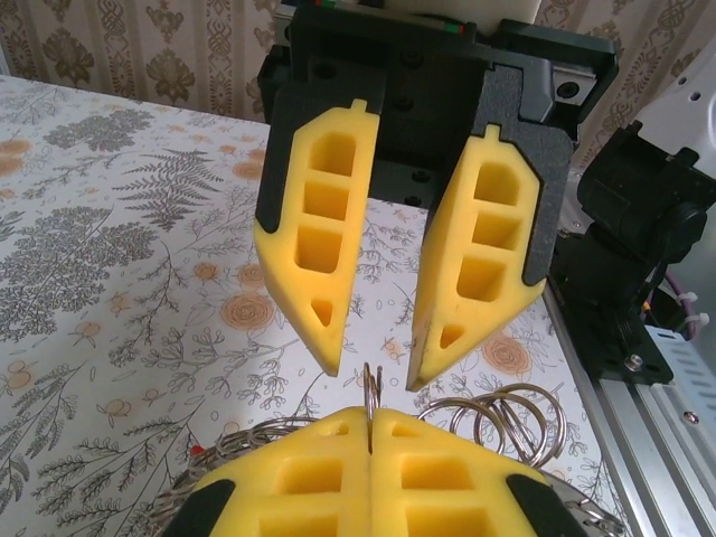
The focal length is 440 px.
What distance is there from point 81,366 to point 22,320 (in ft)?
0.199

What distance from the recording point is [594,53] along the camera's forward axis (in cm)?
11.8

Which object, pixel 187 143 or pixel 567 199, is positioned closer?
pixel 187 143

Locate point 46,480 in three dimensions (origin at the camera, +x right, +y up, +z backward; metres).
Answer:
(-0.160, -0.107, -0.219)

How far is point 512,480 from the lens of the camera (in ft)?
0.204

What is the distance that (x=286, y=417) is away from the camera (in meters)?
0.263

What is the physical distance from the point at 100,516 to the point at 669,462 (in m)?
0.346

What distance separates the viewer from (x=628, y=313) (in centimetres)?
38.3

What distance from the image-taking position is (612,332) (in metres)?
0.367

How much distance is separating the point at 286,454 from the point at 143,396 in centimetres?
23.0

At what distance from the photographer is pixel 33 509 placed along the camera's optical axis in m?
0.209

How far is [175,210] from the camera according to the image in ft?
1.344

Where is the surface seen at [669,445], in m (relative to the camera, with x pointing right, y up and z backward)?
(0.215, -0.124, -0.302)

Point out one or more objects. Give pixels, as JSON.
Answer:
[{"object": "keyring", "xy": [369, 396]}]

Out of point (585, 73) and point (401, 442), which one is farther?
point (585, 73)

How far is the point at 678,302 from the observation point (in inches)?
16.98

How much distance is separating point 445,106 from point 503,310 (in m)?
0.061

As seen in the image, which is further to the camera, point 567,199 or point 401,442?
point 567,199
